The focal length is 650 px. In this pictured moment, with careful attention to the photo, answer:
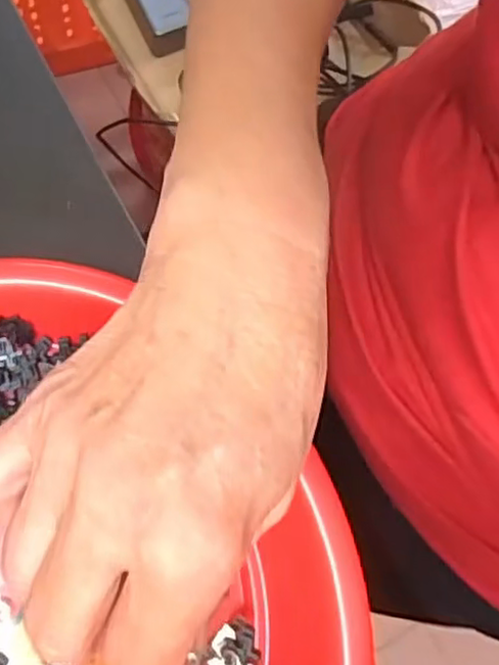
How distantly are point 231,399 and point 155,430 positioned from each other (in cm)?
2.1

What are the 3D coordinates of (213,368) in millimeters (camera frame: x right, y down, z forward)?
(-10, 8, 177)

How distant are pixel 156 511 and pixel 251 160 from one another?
0.333 ft

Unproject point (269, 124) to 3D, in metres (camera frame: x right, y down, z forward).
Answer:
(0.006, -0.066, 0.203)

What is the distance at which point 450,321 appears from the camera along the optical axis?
302mm

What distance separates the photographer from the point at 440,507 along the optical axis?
36.2cm

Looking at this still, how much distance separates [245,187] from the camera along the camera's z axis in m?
0.20

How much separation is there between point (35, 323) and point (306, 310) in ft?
0.37

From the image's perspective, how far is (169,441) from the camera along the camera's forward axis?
0.17m

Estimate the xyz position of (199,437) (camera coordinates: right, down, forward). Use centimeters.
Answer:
(-1.4, 2.4, 17.1)

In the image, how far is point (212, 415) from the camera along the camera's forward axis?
174 mm

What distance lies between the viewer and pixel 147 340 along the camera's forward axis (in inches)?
7.17

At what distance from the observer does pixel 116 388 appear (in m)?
0.18

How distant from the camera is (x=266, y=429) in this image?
0.586ft

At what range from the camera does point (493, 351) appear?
29.2 cm
